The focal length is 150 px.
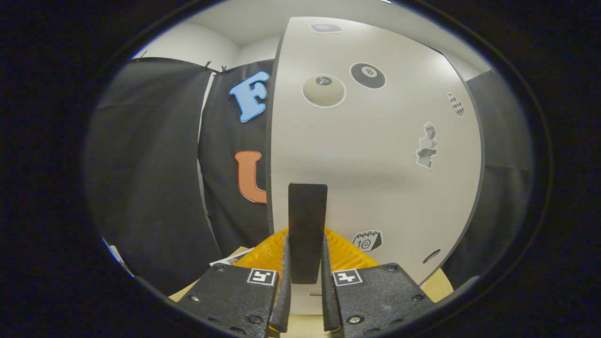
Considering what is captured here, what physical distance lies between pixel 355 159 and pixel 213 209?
0.96 m

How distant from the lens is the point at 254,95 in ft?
2.40

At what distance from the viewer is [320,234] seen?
11.8 cm

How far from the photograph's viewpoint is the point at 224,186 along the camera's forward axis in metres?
0.79

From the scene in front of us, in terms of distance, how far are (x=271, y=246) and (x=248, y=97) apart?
0.91 m

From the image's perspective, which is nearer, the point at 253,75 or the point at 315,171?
the point at 315,171

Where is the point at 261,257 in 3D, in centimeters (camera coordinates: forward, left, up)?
(8.5, 2.9, -6.3)

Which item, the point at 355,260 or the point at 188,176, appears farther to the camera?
the point at 188,176

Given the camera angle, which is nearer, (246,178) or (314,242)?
(314,242)

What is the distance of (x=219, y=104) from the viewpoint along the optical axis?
2.519 ft

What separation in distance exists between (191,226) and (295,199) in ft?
3.14

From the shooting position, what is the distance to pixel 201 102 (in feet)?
2.35

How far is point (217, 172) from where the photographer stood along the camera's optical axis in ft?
2.56

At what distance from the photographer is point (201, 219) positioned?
2.544ft

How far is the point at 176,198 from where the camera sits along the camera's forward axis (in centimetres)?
61.8

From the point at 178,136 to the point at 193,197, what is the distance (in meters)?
0.42

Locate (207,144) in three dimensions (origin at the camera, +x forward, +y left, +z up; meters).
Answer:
(0.775, 0.594, 0.210)
